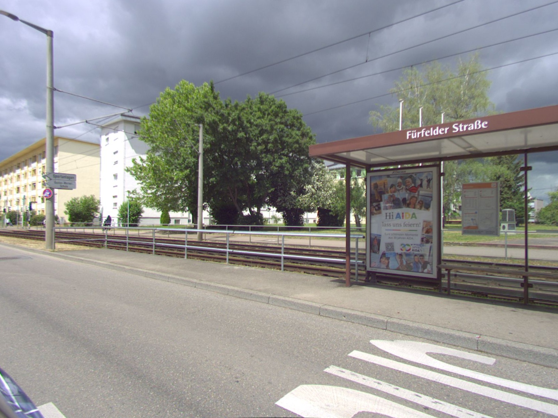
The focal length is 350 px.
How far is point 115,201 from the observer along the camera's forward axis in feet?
137

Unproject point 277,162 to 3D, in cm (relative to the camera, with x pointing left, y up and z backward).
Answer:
(10, 332, -2573)

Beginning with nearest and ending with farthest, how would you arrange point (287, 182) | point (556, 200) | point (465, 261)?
point (465, 261)
point (287, 182)
point (556, 200)

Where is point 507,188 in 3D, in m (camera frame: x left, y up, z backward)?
(-3.40, 0.30, -5.17)

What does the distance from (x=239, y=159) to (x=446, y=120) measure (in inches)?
844

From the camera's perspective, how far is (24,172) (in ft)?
240

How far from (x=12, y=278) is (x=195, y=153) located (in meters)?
17.8

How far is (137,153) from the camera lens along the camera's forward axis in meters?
40.6

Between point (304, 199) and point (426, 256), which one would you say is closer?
point (426, 256)

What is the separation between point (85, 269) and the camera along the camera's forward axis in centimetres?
989

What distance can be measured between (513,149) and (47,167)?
72.7 metres

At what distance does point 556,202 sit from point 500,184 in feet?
179

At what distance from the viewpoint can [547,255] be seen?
12.1 meters

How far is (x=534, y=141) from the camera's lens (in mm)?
5003

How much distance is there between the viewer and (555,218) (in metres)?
46.1

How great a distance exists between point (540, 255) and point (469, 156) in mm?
9254

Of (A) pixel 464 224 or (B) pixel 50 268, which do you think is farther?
(B) pixel 50 268

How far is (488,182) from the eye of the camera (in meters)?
5.45

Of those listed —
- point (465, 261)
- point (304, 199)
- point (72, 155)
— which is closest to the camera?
point (465, 261)

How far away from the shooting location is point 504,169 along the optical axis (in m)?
29.1

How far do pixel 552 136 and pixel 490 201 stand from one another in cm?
122

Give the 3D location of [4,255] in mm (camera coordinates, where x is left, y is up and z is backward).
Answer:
(11085, -1814, -14034)
